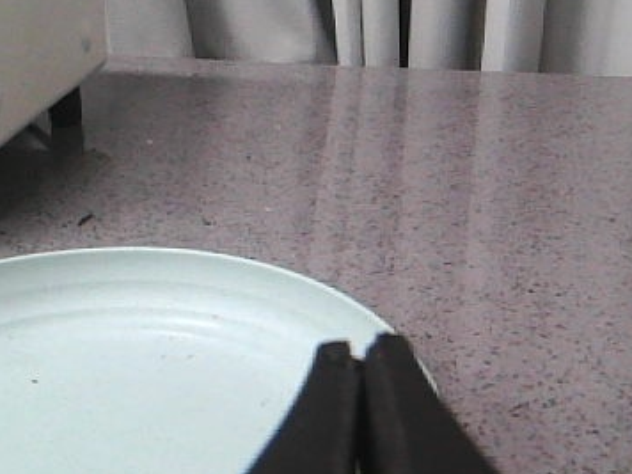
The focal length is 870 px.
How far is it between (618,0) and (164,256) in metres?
0.482

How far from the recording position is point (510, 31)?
2.146 ft

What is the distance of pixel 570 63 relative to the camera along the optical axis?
2.280 ft

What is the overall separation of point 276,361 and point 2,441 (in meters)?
0.083

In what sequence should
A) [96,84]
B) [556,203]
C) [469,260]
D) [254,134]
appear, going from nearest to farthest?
1. [469,260]
2. [556,203]
3. [254,134]
4. [96,84]

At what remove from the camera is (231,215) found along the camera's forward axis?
41.4 cm

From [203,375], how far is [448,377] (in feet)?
0.268

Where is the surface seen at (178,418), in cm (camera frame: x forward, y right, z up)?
(27.3, -4.1, -5.4)

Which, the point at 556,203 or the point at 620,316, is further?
the point at 556,203

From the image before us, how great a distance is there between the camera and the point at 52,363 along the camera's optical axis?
0.979 feet

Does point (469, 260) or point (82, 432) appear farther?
point (469, 260)

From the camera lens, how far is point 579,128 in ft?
1.753

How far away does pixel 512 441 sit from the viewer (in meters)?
0.269

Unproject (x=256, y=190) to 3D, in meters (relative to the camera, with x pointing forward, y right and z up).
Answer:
(0.441, -0.030, 0.023)

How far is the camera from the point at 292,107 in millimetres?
563

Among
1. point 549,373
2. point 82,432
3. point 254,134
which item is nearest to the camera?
point 82,432

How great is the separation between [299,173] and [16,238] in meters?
0.145

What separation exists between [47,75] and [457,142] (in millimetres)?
230

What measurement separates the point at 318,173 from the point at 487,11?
0.272m

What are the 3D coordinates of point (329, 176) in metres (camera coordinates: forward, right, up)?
(0.459, 0.007, 0.032)

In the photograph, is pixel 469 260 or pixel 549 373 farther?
pixel 469 260

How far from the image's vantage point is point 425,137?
1.690ft

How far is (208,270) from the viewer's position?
1.027ft
